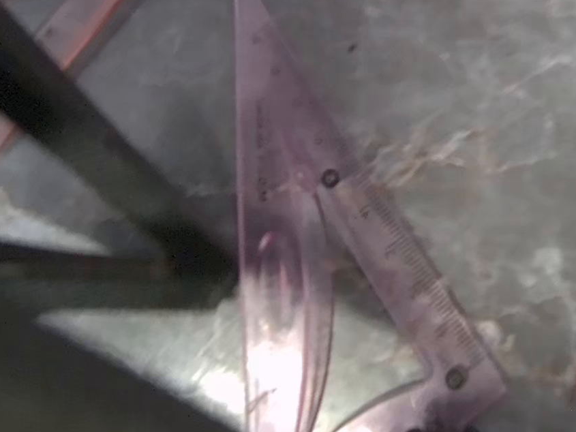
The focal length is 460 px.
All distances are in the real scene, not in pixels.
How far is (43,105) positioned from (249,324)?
0.191 feet

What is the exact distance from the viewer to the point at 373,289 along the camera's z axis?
0.349 ft

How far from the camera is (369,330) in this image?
10.6 centimetres

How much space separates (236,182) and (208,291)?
0.026 metres

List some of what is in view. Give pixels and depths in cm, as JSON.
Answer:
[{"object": "triangle ruler", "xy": [276, 197], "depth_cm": 12.0}]

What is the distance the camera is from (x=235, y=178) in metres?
0.126

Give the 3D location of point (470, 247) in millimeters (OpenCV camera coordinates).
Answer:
(41, 7, 97)

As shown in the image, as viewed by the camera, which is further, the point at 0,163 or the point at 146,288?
the point at 0,163

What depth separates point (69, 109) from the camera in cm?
10.3

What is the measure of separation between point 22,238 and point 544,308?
0.140 m

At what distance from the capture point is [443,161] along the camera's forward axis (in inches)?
3.99

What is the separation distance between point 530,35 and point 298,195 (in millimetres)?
66

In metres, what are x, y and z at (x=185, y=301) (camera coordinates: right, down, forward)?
(-0.021, 0.018, 0.118)

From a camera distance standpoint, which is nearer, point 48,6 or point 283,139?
point 283,139

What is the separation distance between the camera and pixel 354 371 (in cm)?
10.7

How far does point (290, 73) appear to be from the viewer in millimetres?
122

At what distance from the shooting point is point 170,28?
14.0 cm

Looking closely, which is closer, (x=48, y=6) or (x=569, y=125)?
(x=569, y=125)
